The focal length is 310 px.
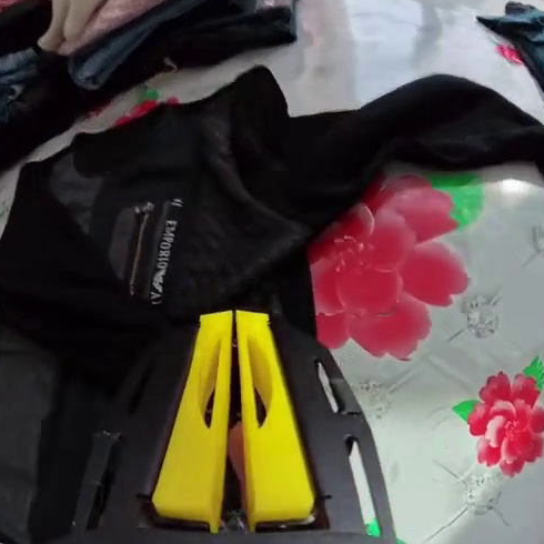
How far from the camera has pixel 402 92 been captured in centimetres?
34.6

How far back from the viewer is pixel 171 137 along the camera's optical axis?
0.451m

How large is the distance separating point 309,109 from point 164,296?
33.6cm

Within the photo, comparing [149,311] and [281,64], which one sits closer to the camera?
[149,311]

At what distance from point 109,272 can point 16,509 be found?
1.132 feet

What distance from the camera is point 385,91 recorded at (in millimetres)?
429

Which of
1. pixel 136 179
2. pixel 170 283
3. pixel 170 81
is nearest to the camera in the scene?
pixel 170 283

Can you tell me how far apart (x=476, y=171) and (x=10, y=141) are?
3.000 feet

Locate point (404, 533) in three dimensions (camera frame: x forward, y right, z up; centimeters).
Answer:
(20.1, 12.9, -21.9)

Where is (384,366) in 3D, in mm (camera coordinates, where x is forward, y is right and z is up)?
(273, 107, -84)

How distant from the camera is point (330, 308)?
0.305 metres

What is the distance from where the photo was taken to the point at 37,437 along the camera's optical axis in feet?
0.886

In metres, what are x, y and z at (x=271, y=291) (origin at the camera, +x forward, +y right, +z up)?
(0.311, 0.000, -0.019)

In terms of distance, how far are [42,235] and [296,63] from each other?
0.514 m

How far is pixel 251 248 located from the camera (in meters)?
0.326

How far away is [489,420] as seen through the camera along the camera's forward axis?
232mm

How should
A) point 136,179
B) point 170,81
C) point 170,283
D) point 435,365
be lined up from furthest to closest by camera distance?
point 170,81
point 136,179
point 170,283
point 435,365

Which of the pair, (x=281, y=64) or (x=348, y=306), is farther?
(x=281, y=64)

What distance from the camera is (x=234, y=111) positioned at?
379 millimetres

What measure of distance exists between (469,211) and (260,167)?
242 mm

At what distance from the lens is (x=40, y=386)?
30.5cm

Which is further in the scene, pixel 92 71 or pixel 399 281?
pixel 92 71

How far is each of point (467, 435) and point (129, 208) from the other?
1.562ft
